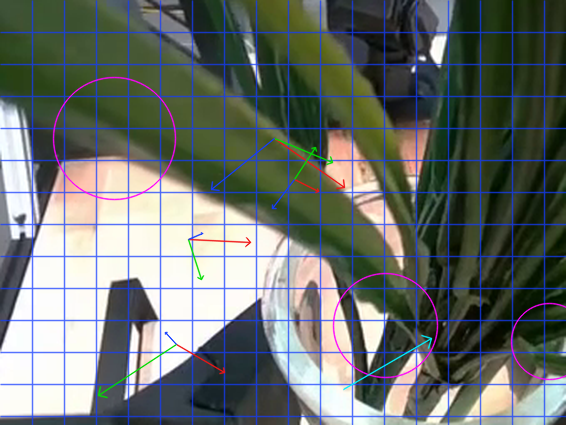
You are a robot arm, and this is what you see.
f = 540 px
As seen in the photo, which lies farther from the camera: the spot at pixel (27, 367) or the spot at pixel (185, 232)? spot at pixel (185, 232)
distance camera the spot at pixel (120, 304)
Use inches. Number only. 9.5
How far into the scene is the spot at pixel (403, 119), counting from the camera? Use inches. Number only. 22.8
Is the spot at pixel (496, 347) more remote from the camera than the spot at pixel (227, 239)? no
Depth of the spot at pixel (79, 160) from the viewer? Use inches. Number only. 24.2
